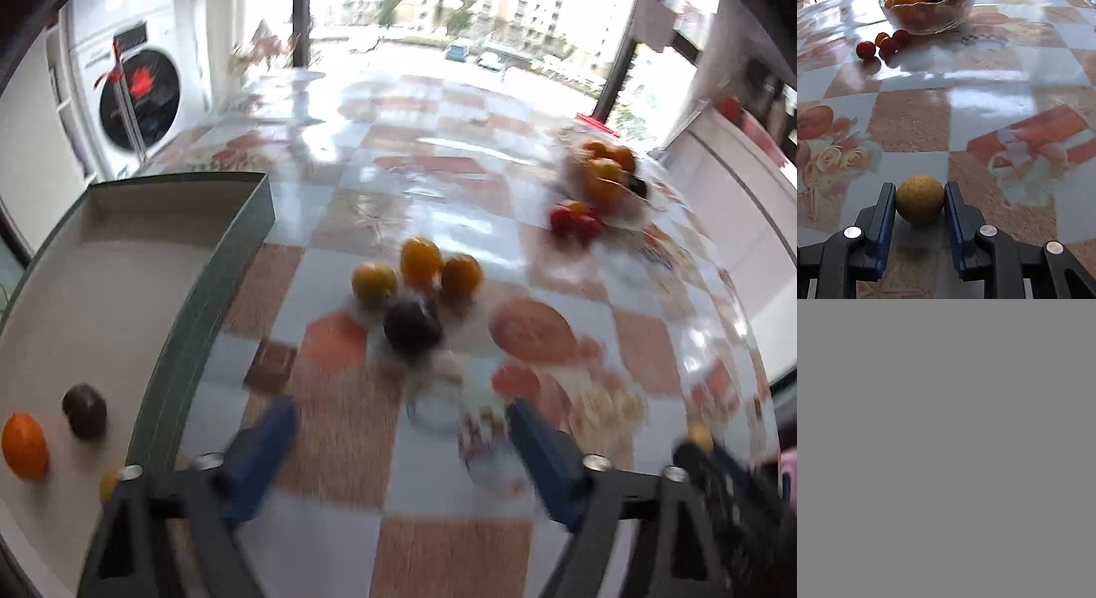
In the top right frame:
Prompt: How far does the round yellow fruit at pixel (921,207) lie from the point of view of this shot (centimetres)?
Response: That's 10.7cm.

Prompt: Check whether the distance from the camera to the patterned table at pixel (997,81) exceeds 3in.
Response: yes

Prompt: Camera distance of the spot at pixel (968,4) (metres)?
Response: Roughly 0.222m.

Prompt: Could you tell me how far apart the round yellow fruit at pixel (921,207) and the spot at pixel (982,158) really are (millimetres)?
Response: Around 56mm, point to point.

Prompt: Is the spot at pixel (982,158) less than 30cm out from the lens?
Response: yes

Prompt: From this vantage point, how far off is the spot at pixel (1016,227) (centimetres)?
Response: Looks like 11.7cm.

